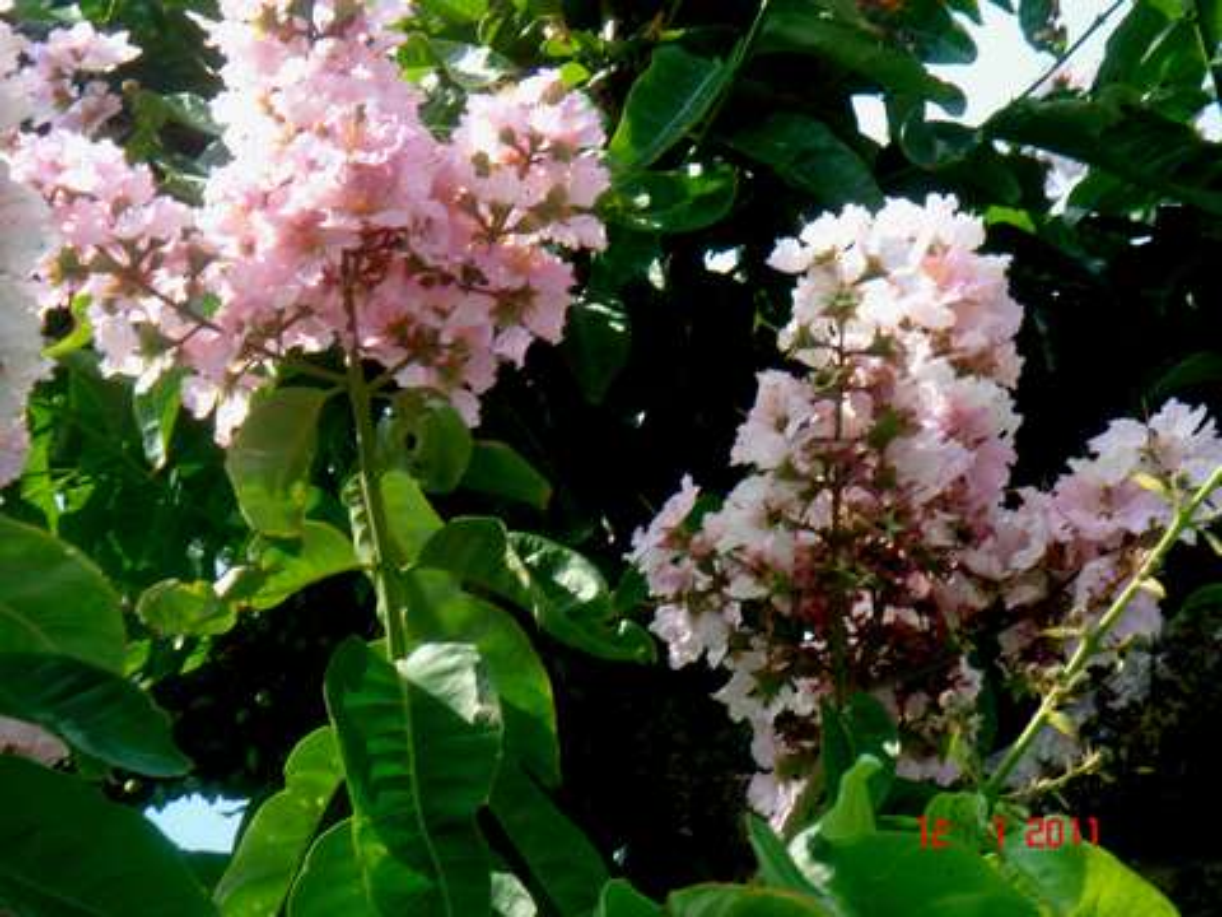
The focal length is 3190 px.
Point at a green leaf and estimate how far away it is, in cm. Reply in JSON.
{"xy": [540, 584], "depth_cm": 147.3}
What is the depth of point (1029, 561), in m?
1.369
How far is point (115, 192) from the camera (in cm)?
146.3
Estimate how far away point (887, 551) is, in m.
1.380
